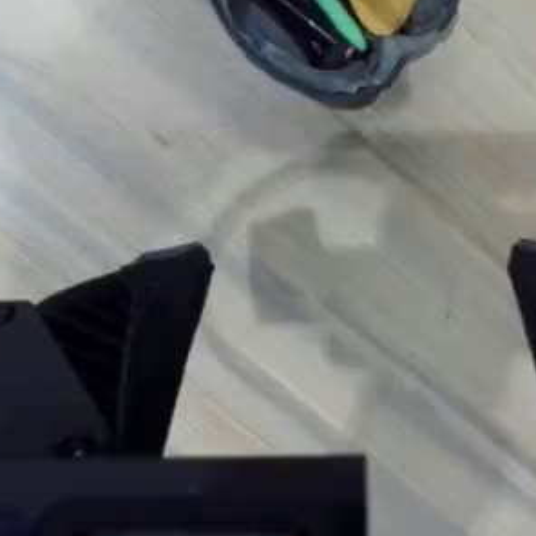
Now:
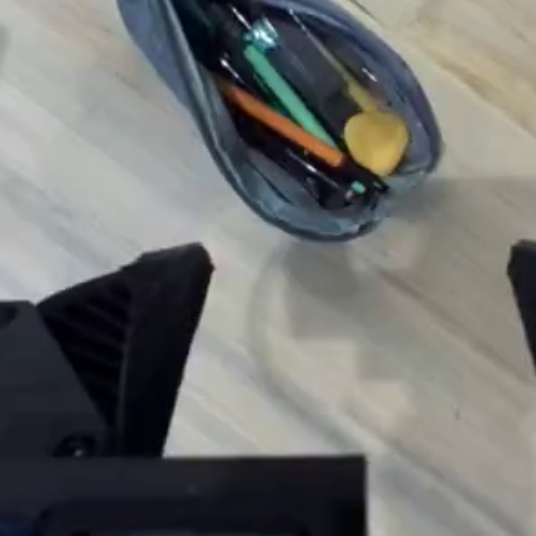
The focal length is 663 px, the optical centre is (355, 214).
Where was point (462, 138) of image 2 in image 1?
[478, 4]
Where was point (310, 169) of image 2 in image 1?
[304, 20]
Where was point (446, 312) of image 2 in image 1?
[445, 201]
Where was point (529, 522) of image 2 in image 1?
[517, 432]
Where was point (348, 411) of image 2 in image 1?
[329, 305]
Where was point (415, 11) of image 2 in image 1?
out of view
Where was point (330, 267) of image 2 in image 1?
[319, 142]
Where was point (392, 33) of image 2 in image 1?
out of view
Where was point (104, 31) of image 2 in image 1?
out of view
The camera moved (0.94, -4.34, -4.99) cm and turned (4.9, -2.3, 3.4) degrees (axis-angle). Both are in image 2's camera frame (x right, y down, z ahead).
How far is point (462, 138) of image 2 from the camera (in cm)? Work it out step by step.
Same point in image 1: (478, 4)
Lens distortion: small
Corrected for the turn = (478, 4) rotated by (-4.9, 2.3, -3.4) degrees = (492, 56)
Shift in y = 56 − 138 = -82 px
Pixels from centre = 56 − 214 = -158 px
Depth = (focal length × move down − pixels from centre × move ahead) ÷ shift = (663 × (-4.34) − (-158) × (-4.99)) ÷ (-82) = (-2877.42 − 788.42) ÷ (-82) = -3665.84 ÷ (-82) = 44.7 cm
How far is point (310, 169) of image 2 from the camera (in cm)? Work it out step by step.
Same point in image 1: (304, 20)
Lens distortion: small
Corrected for the turn = (304, 20) rotated by (-4.9, 2.3, -3.4) degrees = (322, 83)
Shift in y = 83 − 169 = -86 px
Pixels from centre = 83 − 214 = -131 px
Depth = (focal length × move down − pixels from centre × move ahead) ÷ shift = (663 × (-4.34) − (-131) × (-4.99)) ÷ (-86) = (-2877.42 − 653.69) ÷ (-86) = -3531.11 ÷ (-86) = 41.1 cm
